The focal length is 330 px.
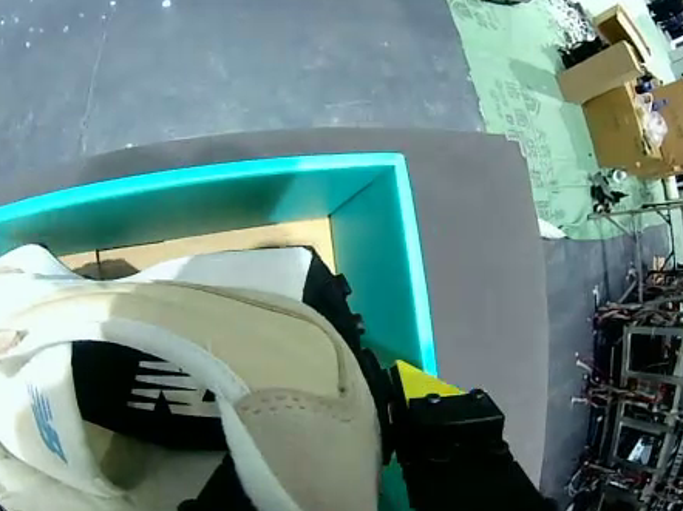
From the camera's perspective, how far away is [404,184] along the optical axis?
0.160 metres

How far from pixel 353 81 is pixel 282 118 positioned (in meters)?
0.334

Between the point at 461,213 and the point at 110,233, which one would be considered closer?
the point at 110,233

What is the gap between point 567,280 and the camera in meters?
1.443

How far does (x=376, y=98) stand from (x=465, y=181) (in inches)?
39.34

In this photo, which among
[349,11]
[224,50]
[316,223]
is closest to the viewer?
[316,223]

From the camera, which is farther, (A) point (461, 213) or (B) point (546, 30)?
(B) point (546, 30)

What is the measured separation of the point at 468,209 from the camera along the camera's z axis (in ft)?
1.123

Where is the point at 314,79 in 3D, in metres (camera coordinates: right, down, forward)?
(-0.113, -0.668, 1.120)

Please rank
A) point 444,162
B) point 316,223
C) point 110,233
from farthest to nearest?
1. point 444,162
2. point 316,223
3. point 110,233

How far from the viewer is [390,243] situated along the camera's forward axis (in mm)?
176

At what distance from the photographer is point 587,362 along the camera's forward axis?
58.71 inches

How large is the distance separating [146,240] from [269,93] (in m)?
1.029

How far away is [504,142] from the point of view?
368 millimetres

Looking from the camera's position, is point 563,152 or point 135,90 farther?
point 563,152

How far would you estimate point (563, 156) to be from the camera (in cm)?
150.0

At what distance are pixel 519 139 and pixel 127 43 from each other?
6.101 ft

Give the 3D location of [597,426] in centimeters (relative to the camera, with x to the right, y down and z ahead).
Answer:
(171.8, 121.5, 150.3)

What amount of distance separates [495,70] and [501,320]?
1608 mm

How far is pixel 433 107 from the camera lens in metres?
1.258

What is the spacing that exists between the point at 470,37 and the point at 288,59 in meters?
1.013

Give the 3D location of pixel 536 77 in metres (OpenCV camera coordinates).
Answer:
(1.158, -1.072, 1.501)

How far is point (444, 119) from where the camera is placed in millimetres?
1269
